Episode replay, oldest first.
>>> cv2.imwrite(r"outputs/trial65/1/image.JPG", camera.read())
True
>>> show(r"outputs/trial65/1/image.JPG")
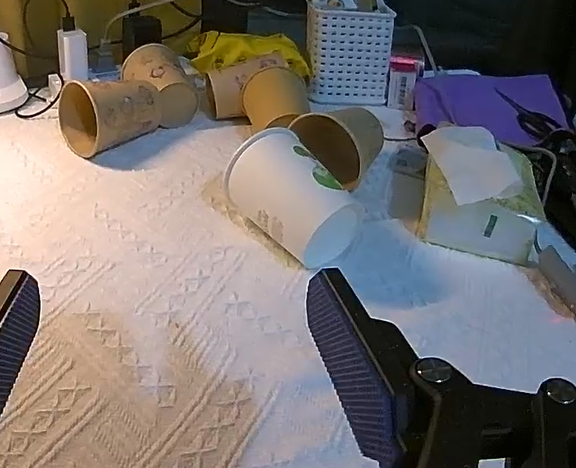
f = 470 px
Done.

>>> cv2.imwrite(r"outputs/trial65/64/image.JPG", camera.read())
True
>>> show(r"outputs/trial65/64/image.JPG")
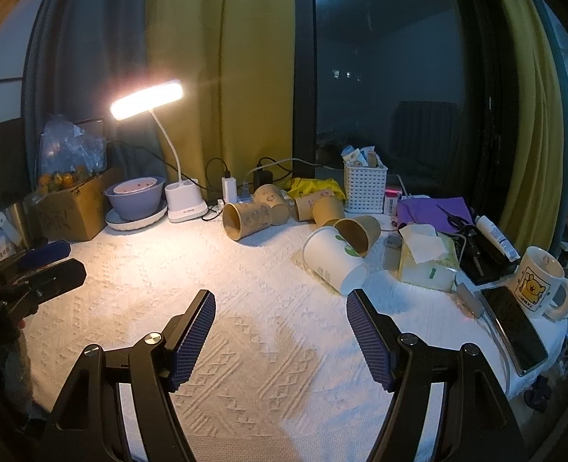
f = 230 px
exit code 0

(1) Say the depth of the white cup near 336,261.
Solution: about 11.6 inches
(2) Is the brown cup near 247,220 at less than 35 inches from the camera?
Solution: yep
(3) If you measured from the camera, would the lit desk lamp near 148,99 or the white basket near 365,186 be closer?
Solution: the lit desk lamp
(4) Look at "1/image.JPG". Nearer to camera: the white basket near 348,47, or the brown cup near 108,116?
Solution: the brown cup
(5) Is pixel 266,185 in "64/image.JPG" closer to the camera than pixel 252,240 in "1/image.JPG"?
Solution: nope
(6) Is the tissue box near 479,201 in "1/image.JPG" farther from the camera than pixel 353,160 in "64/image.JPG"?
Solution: nope
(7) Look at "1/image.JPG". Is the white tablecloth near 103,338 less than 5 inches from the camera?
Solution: nope
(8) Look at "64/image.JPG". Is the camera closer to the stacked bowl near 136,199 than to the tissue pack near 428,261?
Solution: nope
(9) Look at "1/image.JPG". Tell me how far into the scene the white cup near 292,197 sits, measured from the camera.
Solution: about 11.9 inches
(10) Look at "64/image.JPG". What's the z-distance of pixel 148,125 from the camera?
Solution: about 18.9 inches
